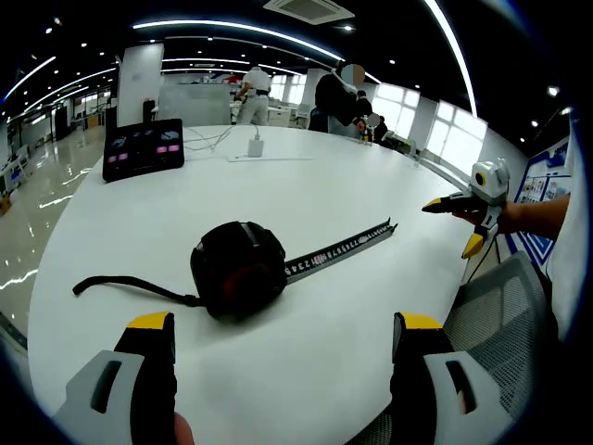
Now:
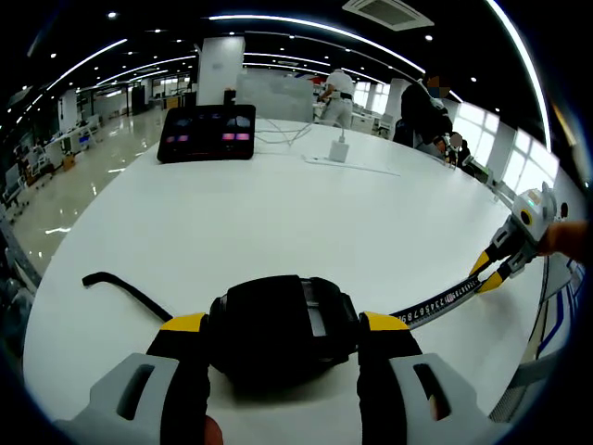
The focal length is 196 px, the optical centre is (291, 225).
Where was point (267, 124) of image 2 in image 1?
[191, 133]
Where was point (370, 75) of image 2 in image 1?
[286, 68]
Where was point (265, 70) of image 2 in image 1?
[182, 75]
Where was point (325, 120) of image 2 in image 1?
[242, 119]
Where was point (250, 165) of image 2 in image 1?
[183, 172]
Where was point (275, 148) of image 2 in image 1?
[201, 154]
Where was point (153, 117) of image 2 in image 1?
[75, 140]
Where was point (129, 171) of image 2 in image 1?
[79, 195]
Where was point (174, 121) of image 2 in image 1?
[112, 142]
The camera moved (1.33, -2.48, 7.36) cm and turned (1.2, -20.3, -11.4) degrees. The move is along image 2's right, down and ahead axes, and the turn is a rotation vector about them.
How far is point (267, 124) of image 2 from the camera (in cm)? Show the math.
Same point in image 1: (191, 133)
Lens distortion: too large to triangulate
Estimated depth ≈ 77.0 cm
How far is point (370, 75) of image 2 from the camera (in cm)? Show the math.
Same point in image 1: (286, 68)
Lens distortion: too large to triangulate
Estimated depth ≈ 472.6 cm
